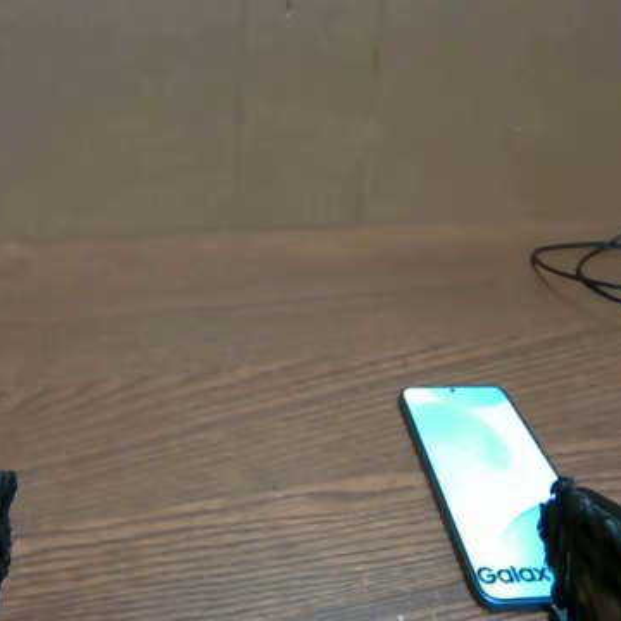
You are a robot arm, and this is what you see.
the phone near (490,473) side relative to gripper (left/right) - Right.
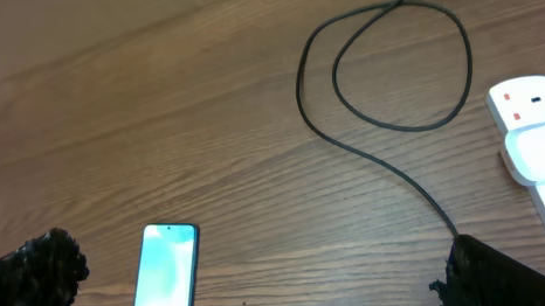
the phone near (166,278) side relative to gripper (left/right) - Left.
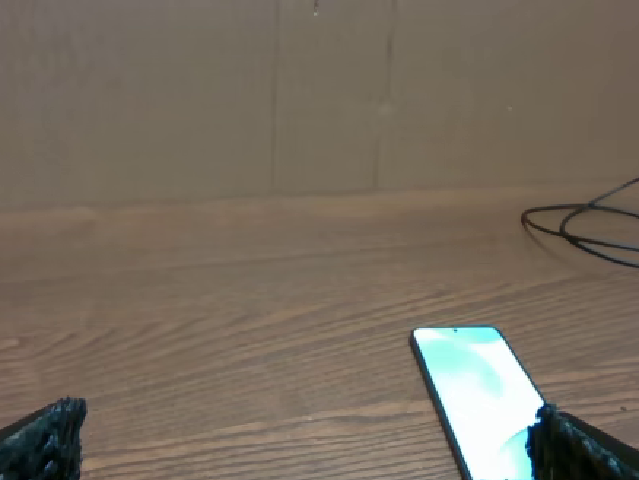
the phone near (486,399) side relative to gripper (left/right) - Right.
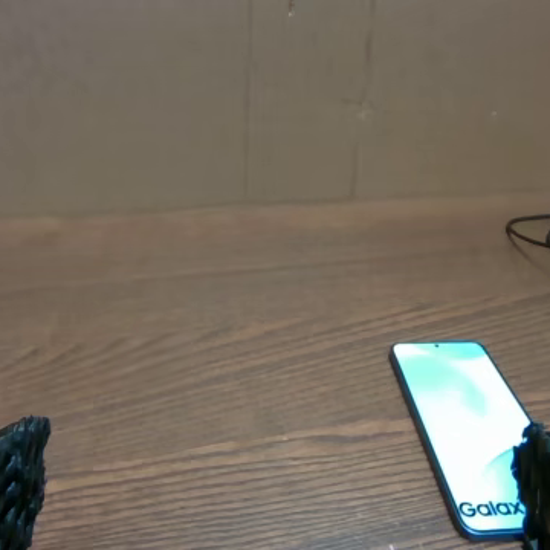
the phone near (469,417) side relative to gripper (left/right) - Right.
